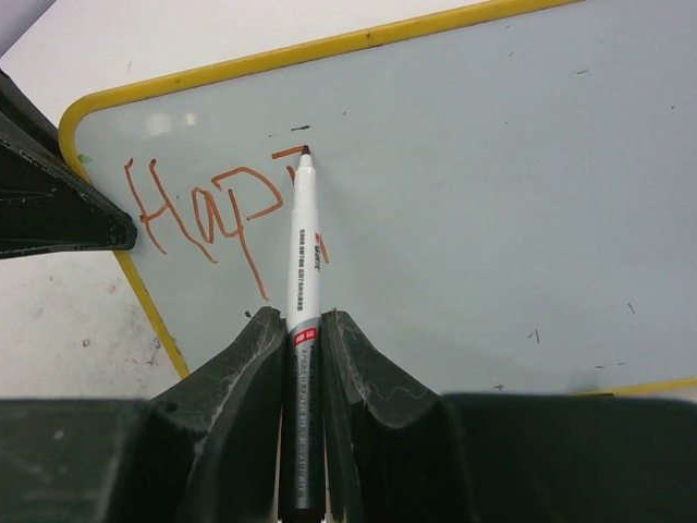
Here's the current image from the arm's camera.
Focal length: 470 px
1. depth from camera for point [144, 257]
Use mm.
201 mm
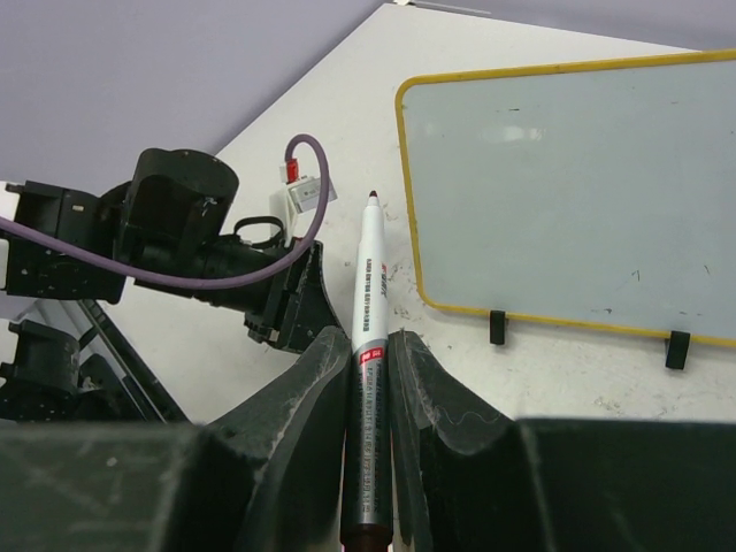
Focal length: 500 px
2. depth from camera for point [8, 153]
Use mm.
634 mm
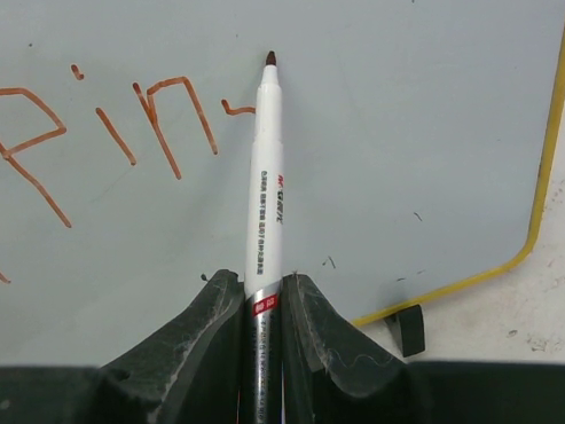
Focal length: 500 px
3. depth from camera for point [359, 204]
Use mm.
201 mm
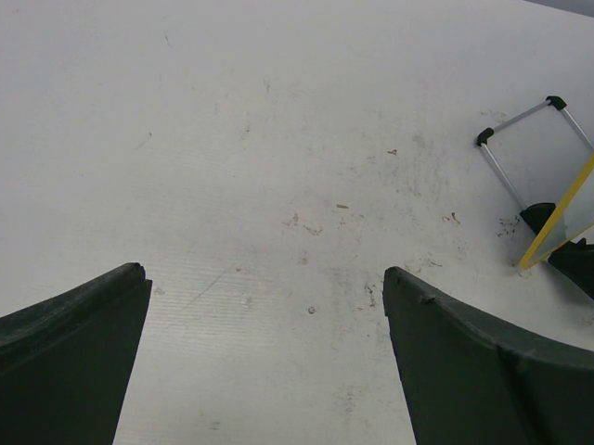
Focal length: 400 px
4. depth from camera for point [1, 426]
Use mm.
69 mm
